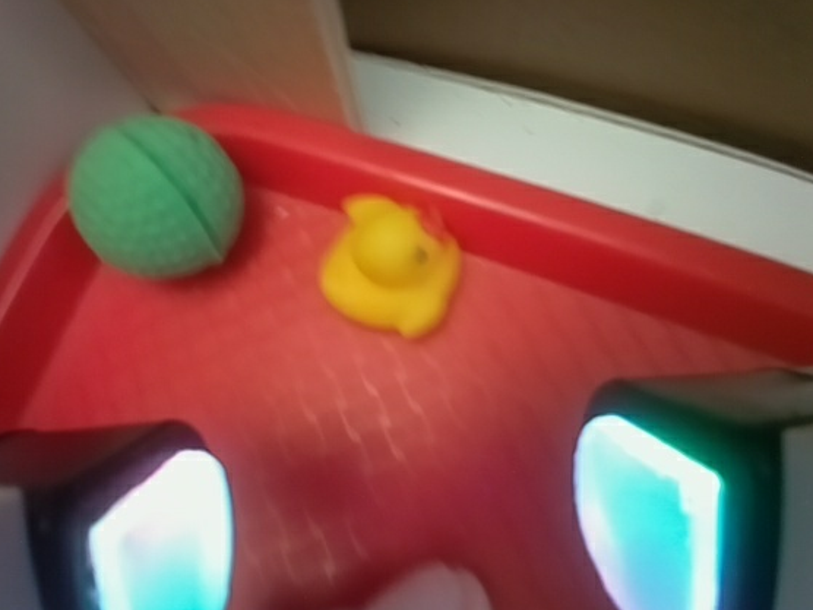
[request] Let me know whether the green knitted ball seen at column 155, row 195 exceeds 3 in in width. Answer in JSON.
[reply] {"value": false}
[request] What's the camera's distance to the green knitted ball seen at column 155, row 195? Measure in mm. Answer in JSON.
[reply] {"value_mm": 105}
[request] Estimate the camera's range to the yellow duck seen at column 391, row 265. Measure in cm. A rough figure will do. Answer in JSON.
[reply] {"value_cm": 11}
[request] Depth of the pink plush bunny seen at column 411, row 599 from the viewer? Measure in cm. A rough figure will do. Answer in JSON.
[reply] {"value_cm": 9}
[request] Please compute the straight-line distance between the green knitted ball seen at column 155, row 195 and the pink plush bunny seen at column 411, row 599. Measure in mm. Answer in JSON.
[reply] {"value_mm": 99}
